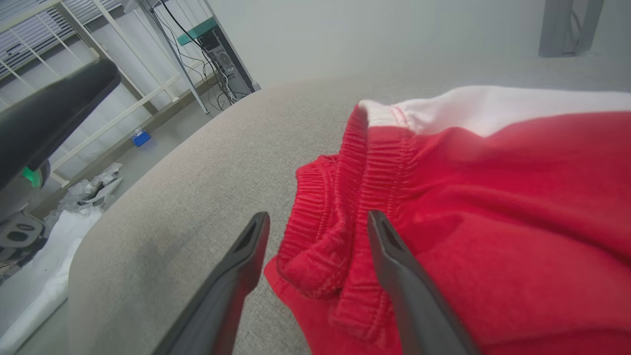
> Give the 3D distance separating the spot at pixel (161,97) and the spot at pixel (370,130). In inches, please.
The spot at pixel (370,130) lies at a distance from the spot at pixel (161,97) of about 102.9 inches.
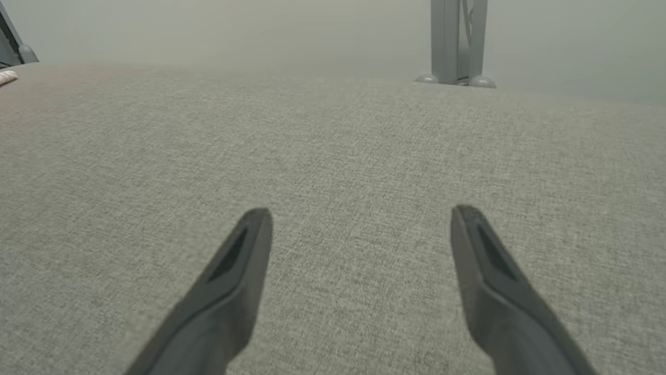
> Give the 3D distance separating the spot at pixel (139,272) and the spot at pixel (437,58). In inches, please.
The spot at pixel (437,58) lies at a distance from the spot at pixel (139,272) of about 20.9 inches.
